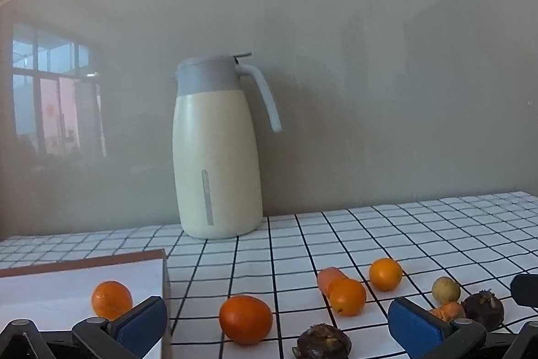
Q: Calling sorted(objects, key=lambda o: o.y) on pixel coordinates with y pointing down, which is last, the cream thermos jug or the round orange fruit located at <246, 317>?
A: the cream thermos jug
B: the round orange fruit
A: B
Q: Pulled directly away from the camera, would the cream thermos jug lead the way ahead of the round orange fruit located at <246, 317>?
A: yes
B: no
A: A
